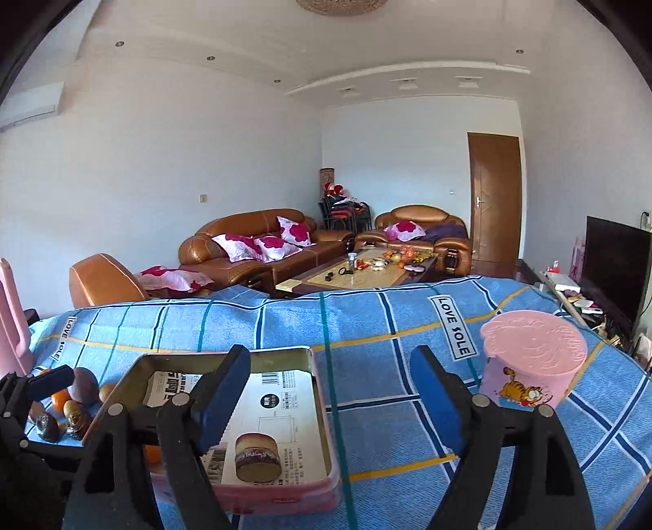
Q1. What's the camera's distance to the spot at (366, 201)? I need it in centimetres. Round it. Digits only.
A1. 413

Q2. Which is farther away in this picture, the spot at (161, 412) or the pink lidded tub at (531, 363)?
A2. pink lidded tub at (531, 363)

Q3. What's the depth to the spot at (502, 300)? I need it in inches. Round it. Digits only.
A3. 11

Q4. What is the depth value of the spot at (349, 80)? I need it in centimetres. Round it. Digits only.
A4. 282

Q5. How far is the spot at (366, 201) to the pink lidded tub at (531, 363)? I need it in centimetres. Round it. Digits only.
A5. 427

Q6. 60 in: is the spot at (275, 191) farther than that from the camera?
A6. Yes

